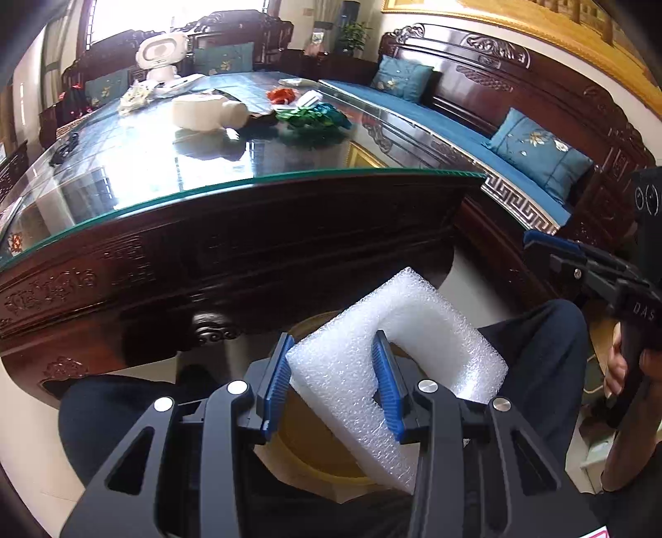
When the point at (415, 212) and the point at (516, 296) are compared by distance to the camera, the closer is the point at (415, 212).
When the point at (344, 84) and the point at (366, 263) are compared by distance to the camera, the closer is the point at (366, 263).
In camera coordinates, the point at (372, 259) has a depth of 39.7 cm.
